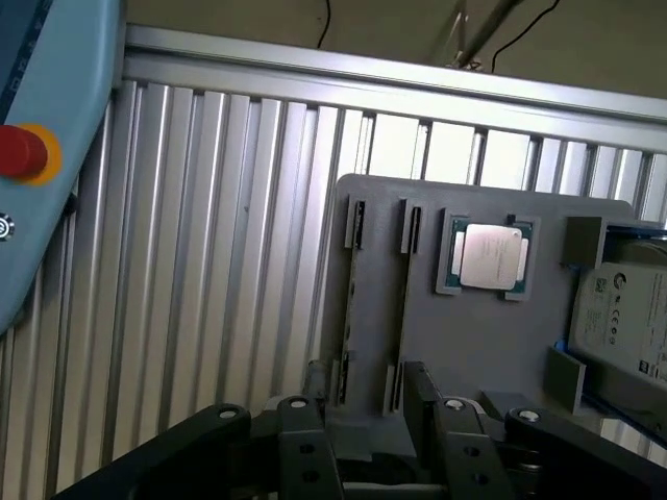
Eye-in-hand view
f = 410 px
Prompt: Work out how far pixel (x=618, y=73) is from the camera's viewpoint.
Response: I'd estimate 108.9 centimetres.

Prompt: Tell me how far into the scene pixel (x=201, y=248) sits, measured from the camera.
Response: Roughly 29.7 centimetres from the viewpoint.

Prompt: Between pixel (x=187, y=225) and pixel (x=618, y=73), how far is it?
Response: About 126.8 centimetres, straight-line.

Prompt: Check if pixel (x=650, y=52) is closer to camera than pixel (x=408, y=65). Yes or no?
Response: No.

